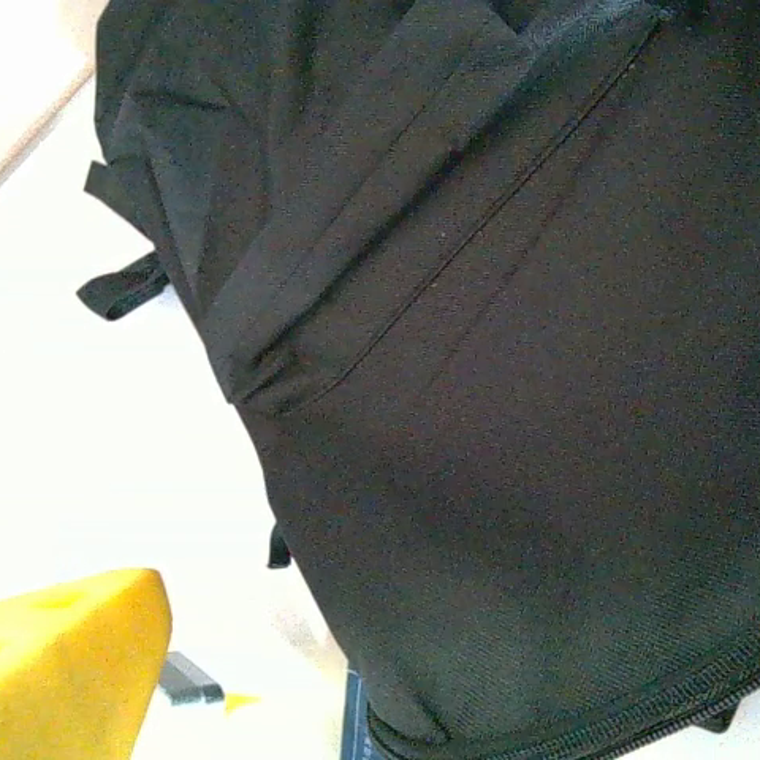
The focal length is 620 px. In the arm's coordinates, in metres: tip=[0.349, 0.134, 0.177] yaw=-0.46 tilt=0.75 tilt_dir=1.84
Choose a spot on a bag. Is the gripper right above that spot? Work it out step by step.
Bag: at (575, 293)
Where the gripper would land: (654, 518)
Offset right in the picture ≈ -0.030 m
Offset up in the picture ≈ 0.071 m
Picture right, in the arm's axes = (cos(yaw), sin(yaw)) = (cos(-0.46), sin(-0.46)) = (0.896, -0.444)
Picture up, in the arm's axes = (-sin(yaw), cos(yaw)) = (0.444, 0.896)
Move = offset right × picture right + offset up × picture up = -0.030 × (0.896, -0.444) + 0.071 × (0.444, 0.896) = (0.005, 0.077) m
Goal = tip + move = (0.349, 0.134) + (0.005, 0.077) = (0.354, 0.211) m
Distance to move = √(0.005² + 0.077²) = 0.077 m
Lined up (within 0.02 m)? 0.077 ≥ 0.02, so no
